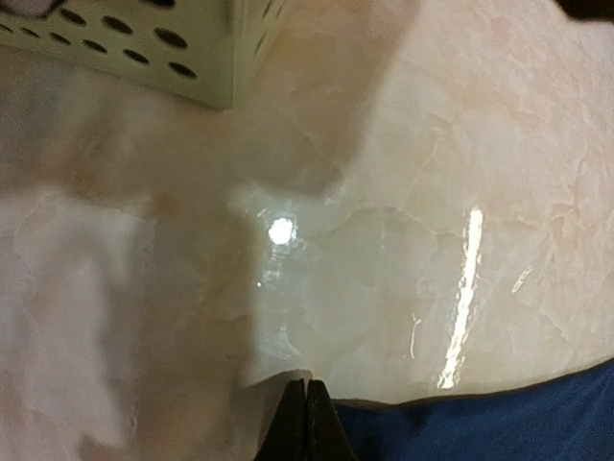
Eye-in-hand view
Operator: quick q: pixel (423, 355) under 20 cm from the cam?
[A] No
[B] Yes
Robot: B
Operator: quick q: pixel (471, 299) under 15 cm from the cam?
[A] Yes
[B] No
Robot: A
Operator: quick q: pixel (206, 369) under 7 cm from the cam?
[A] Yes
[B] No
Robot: B
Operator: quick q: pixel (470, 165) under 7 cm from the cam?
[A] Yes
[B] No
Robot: B
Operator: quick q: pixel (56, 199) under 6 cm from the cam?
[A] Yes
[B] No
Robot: B
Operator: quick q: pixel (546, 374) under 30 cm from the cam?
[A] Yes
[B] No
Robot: A
